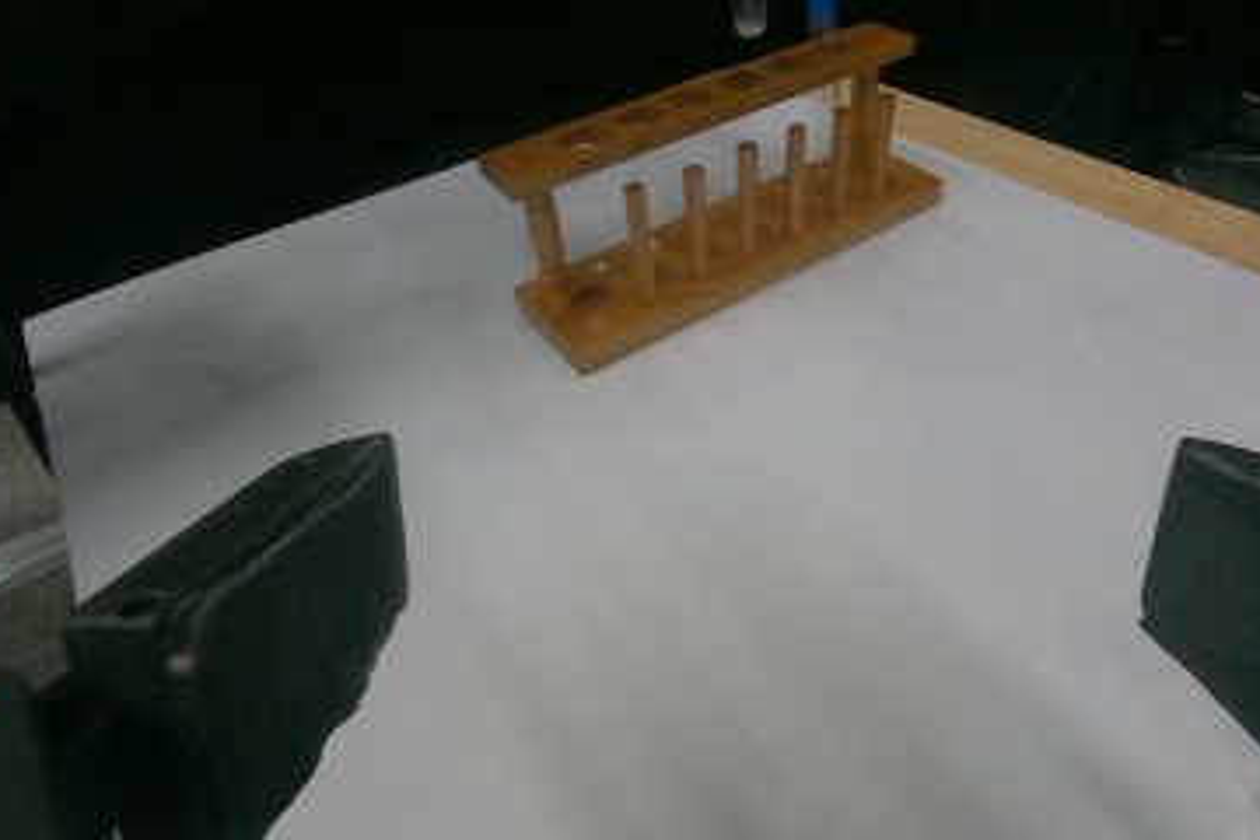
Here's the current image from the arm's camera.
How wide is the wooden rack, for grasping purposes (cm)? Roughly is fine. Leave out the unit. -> 10
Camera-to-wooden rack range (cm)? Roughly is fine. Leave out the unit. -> 36
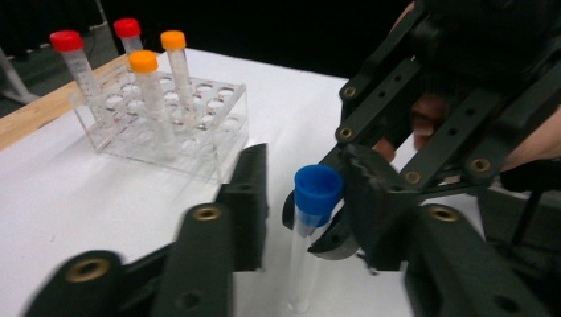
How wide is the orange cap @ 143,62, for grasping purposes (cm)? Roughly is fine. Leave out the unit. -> 2
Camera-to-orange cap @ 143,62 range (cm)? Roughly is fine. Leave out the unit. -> 23
